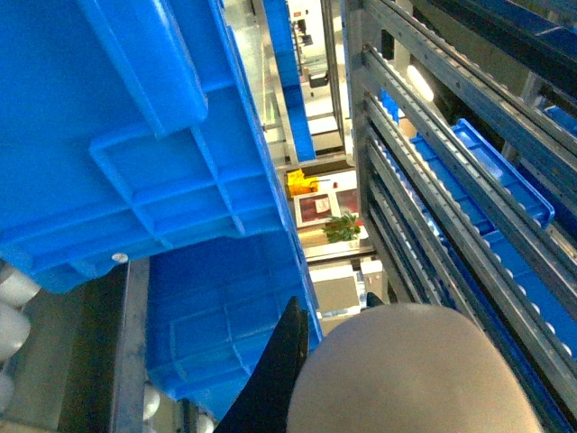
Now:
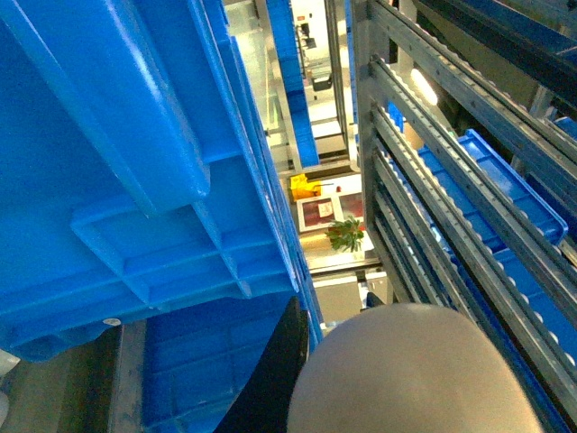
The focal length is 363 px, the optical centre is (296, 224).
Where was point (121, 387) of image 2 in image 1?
[127, 327]
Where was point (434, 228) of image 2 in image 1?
[425, 213]
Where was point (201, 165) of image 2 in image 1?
[200, 90]
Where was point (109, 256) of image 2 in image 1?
[121, 184]
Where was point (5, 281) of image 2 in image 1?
[31, 209]
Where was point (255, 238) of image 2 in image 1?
[248, 170]
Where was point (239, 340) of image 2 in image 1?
[235, 294]
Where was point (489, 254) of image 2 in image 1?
[476, 233]
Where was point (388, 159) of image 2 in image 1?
[381, 147]
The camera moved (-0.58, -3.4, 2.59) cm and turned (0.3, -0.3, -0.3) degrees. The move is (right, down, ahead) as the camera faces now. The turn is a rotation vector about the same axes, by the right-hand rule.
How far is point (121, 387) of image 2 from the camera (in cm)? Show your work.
Same point in image 1: (127, 327)
Lens distortion: small
Corrected for the turn = (127, 327) rotated by (-0.3, 0.3, 0.3) degrees = (129, 328)
Shift in y = 328 - 387 = -59 px
Pixels from centre = 328 - 224 = 104 px
Depth = (focal length · move down - pixels from centre · move ahead) / shift = (363 · (-3.4) - 104 · 2.59) / (-59) = (-1234.2 - 269.36) / (-59) = -1503.56 / (-59) = 25.5 cm
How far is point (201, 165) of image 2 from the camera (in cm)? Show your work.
Same point in image 1: (200, 90)
Lens distortion: small
Corrected for the turn = (200, 90) rotated by (-0.3, 0.3, 0.3) degrees = (203, 92)
Shift in y = 92 - 165 = -73 px
Pixels from centre = 92 - 224 = -132 px
Depth = (focal length · move down - pixels from centre · move ahead) / shift = (363 · (-3.4) - (-132) · 2.59) / (-73) = (-1234.2 - (-341.88)) / (-73) = -892.32 / (-73) = 12.2 cm
